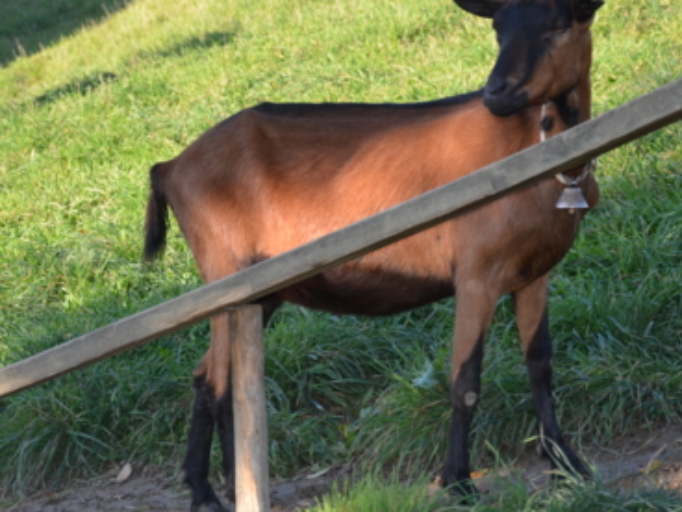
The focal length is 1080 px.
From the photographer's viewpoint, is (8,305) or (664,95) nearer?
(664,95)

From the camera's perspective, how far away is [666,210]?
5.65 m

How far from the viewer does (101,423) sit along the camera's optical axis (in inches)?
206

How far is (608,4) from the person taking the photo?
8.44m

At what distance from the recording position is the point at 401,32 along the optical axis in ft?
30.9

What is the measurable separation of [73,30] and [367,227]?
41.5ft

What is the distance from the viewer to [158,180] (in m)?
4.64

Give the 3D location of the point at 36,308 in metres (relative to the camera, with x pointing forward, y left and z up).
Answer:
(6.48, 1.83, -0.32)

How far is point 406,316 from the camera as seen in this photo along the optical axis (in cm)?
559

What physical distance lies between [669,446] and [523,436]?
0.61 m

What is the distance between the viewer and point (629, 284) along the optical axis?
17.1 feet

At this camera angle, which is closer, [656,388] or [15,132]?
[656,388]

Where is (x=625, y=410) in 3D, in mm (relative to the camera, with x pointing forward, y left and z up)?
(4420, -1177, -640)

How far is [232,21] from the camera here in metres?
11.8

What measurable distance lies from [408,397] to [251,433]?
1.23 metres

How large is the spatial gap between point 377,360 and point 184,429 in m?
0.98

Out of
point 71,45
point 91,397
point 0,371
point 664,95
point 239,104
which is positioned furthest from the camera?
point 71,45

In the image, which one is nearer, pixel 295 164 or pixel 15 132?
pixel 295 164

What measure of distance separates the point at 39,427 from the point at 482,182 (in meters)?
3.10

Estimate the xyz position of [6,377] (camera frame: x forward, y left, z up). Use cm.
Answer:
(341, 105, -38)

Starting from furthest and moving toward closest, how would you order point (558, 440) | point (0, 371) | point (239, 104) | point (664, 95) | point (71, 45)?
point (71, 45)
point (239, 104)
point (558, 440)
point (0, 371)
point (664, 95)

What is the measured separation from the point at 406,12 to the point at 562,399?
5970mm

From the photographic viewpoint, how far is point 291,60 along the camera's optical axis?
976cm
